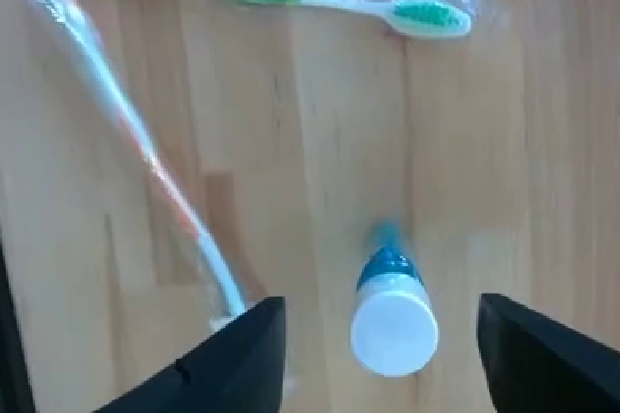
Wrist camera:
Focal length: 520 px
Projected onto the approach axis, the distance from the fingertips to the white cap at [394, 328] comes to 2.0 centimetres.
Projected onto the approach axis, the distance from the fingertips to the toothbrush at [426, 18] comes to 12.6 centimetres.
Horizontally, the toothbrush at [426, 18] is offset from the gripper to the right.
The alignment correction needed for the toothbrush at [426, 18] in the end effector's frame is 2.2 centimetres right and 6.4 centimetres up.
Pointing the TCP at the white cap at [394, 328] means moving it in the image down.
